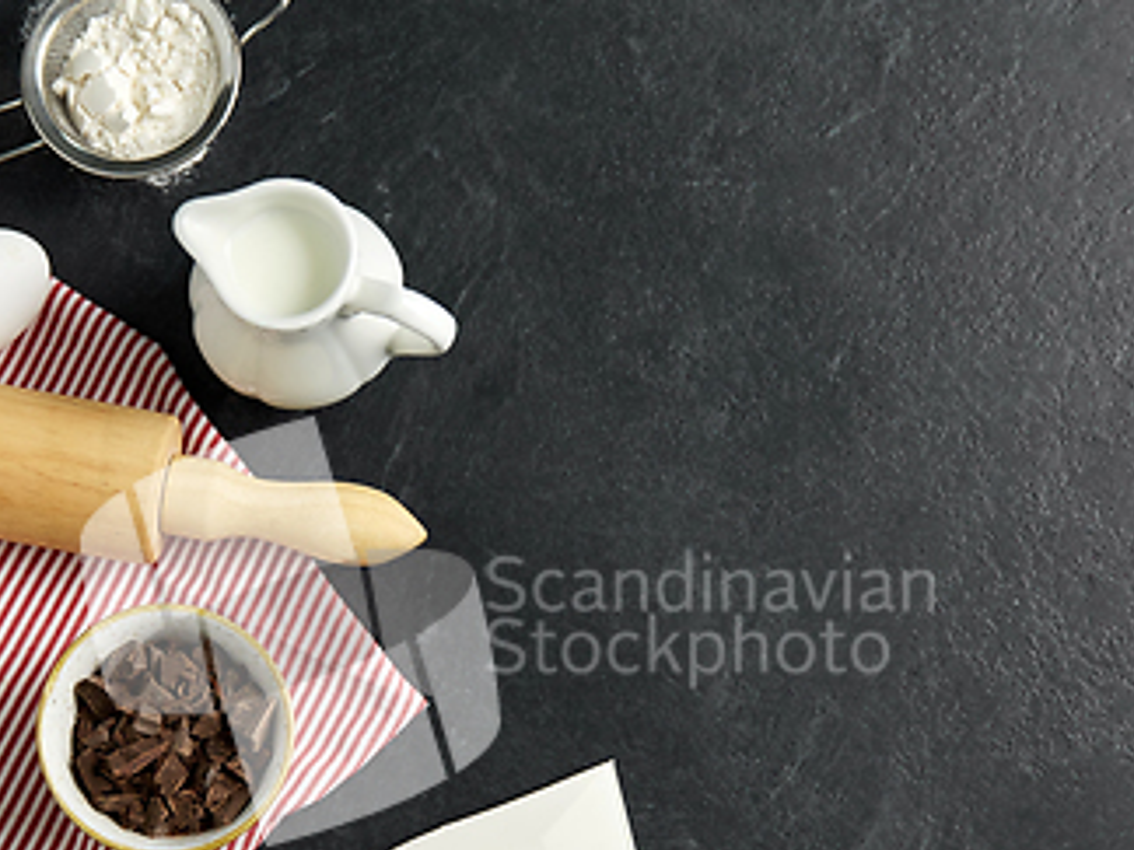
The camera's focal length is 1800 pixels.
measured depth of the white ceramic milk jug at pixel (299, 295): 60.5 cm.
